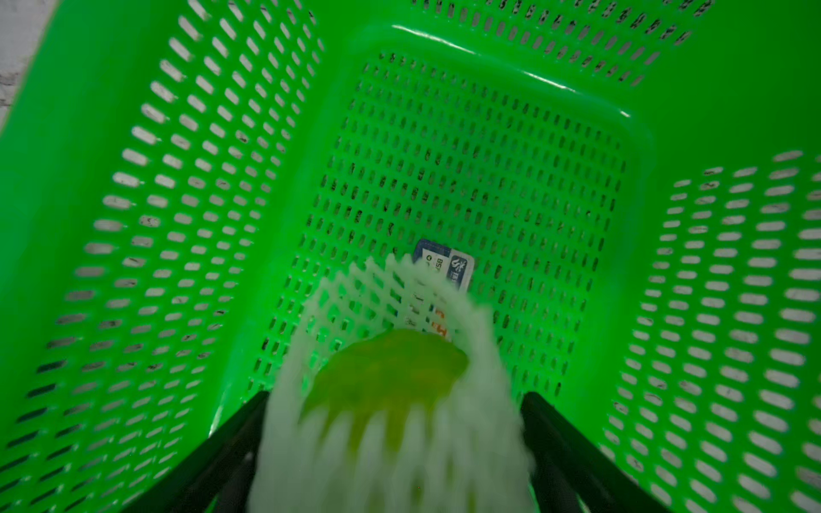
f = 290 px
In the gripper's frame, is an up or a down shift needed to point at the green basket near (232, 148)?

Up.

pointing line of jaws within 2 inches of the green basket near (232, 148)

No

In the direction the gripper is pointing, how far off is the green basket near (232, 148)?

Approx. 0.069 metres.

